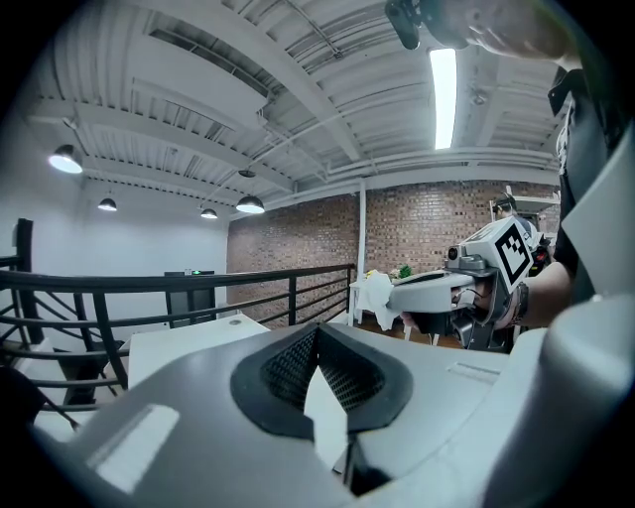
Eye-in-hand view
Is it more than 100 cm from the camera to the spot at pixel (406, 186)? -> Yes
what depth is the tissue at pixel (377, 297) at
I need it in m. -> ~0.153 m
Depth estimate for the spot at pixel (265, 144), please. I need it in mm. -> ~2242 mm
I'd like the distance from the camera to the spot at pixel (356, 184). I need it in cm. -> ~276.4 cm
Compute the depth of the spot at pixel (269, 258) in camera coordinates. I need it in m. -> ~4.165 m
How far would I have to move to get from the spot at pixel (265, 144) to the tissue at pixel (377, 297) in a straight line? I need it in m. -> ~3.019 m
